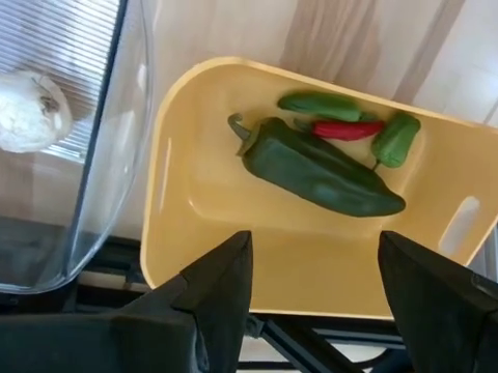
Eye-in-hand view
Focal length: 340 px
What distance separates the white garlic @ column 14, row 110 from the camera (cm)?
Close to 16.4 cm.

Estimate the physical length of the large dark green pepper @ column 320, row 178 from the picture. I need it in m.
Best guess, 0.131 m.

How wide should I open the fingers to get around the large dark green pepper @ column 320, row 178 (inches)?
I'd put it at 1.7 in.

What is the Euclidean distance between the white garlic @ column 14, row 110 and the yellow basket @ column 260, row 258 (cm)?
Close to 16.8 cm.

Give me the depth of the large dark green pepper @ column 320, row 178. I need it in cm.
Roughly 22.3 cm from the viewpoint.

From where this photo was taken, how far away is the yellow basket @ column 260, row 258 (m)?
I'd say 0.247 m.

